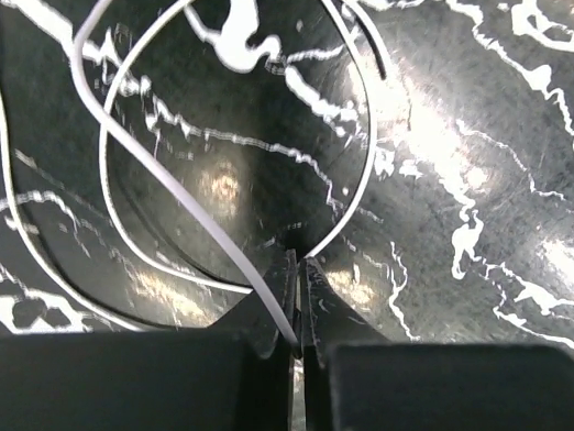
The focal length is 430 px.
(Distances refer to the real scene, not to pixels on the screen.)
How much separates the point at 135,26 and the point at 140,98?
21mm

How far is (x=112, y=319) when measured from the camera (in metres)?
0.16

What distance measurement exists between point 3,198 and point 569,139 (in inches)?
7.41

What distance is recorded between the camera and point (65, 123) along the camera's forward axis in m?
0.14

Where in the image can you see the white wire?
(374, 140)

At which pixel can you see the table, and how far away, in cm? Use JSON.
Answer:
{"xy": [527, 140], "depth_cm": 13.4}

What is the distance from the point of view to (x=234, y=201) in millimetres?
145

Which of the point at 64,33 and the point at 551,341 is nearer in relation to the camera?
the point at 64,33

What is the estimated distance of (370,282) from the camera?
0.15 metres

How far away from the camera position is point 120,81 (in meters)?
0.13

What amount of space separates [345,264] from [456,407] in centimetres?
12.0

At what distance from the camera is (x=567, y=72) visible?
126mm

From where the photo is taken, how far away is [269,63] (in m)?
0.13

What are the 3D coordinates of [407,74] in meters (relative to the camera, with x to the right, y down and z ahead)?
(0.037, -0.043, 0.128)

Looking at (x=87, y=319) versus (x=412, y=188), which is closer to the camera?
(x=412, y=188)

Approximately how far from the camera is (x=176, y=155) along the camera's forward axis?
0.459 ft

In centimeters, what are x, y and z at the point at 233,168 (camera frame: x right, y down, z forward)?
(-1.7, -1.5, 14.1)

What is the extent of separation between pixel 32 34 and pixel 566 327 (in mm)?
209
